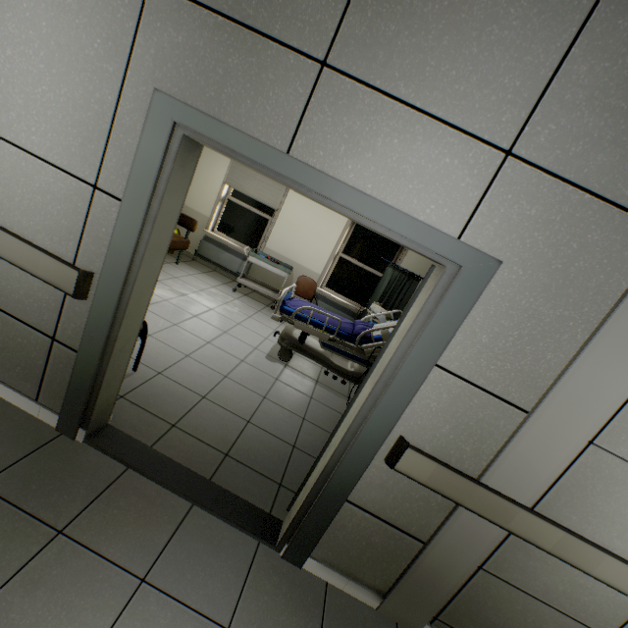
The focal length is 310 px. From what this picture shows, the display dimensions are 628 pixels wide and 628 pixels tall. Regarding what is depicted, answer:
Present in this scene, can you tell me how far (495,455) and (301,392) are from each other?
8.48ft

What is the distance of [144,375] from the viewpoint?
298 cm

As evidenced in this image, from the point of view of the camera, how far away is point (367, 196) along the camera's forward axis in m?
1.49

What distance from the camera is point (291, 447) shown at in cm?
300

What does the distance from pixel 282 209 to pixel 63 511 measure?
19.1 feet

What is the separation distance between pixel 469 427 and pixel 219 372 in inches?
106

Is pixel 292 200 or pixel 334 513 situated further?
pixel 292 200

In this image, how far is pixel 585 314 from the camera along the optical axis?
1.47 meters

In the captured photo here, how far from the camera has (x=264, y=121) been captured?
4.98ft

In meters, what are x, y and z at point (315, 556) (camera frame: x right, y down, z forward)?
(0.01, 1.57, 2.03)

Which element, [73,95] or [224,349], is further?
[224,349]

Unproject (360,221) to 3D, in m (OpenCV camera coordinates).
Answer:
(0.23, -0.45, 1.54)

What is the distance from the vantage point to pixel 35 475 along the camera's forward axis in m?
1.82

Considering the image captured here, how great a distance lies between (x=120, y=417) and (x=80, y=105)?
2070mm

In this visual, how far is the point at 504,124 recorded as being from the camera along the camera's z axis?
4.48ft

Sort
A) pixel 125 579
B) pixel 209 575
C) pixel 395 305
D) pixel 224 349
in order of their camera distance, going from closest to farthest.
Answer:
pixel 125 579, pixel 209 575, pixel 224 349, pixel 395 305

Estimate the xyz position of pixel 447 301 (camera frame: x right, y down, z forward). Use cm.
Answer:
(65, -6, 153)

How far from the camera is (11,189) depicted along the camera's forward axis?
71.6 inches

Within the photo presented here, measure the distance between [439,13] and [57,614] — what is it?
10.0 ft

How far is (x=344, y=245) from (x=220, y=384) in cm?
424

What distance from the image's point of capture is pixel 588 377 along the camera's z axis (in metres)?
1.50

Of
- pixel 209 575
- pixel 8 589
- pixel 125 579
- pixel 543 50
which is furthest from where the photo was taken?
pixel 209 575

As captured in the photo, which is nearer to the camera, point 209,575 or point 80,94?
point 80,94
